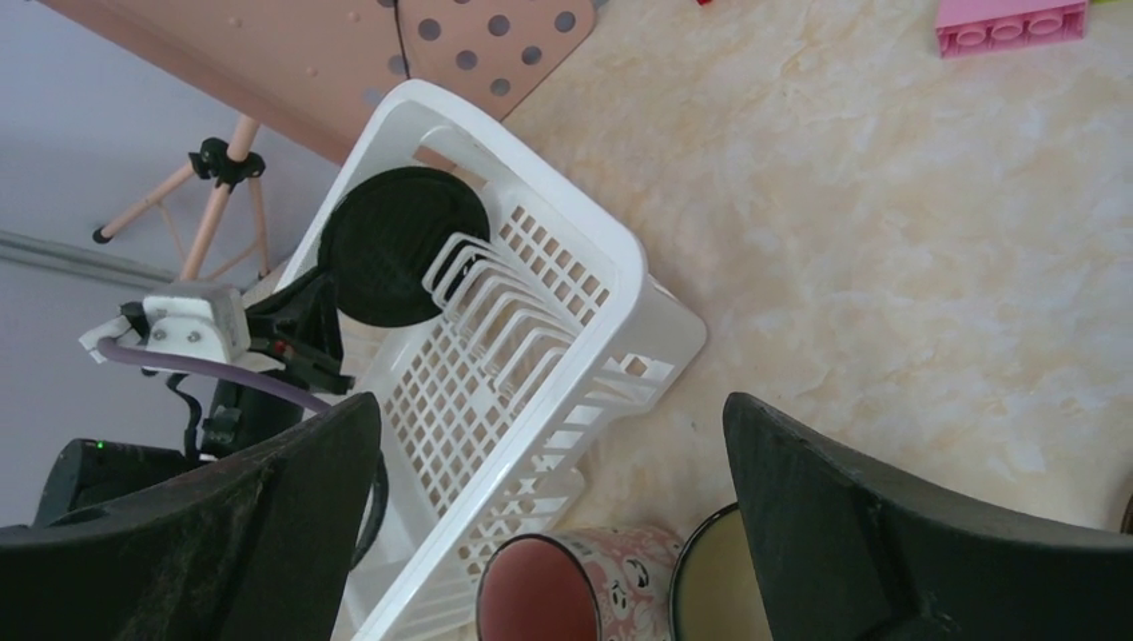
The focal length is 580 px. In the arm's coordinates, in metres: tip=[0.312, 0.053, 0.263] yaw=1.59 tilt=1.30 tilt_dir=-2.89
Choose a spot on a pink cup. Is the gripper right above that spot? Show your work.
Pink cup: at (572, 584)
Going straight down, the gripper lands at: (830, 474)
Gap right in the image ≈ -0.099 m
Gap up in the image ≈ -0.055 m
Image right, in the arm's axes = (cos(yaw), sin(yaw)) = (cos(1.59), sin(1.59)) = (-0.019, 1.000)
Image up, in the arm's axes = (-sin(yaw), cos(yaw)) = (-1.000, -0.019)
Move = gap right × image right + gap up × image up = -0.099 × (-0.019, 1.000) + (-0.055) × (-1.000, -0.019) = (0.057, -0.098) m
Goal = tip + move = (0.312, 0.053) + (0.057, -0.098) = (0.369, -0.045) m
Length of the move = √(0.057² + (-0.098)²) = 0.113 m
Lined up (within 0.02 m)? 0.113 ≥ 0.02, so no
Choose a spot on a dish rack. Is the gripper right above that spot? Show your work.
Dish rack: at (548, 290)
Going straight down, the gripper lands at: (830, 474)
Gap right in the image ≈ -0.199 m
Gap up in the image ≈ 0.162 m
Image right, in the arm's axes = (cos(yaw), sin(yaw)) = (cos(1.59), sin(1.59)) = (-0.019, 1.000)
Image up, in the arm's axes = (-sin(yaw), cos(yaw)) = (-1.000, -0.019)
Move = gap right × image right + gap up × image up = -0.199 × (-0.019, 1.000) + 0.162 × (-1.000, -0.019) = (-0.158, -0.202) m
Goal = tip + move = (0.312, 0.053) + (-0.158, -0.202) = (0.154, -0.149) m
Length of the move = √((-0.158)² + (-0.202)²) = 0.256 m
Lined up (within 0.02 m)? 0.256 ≥ 0.02, so no
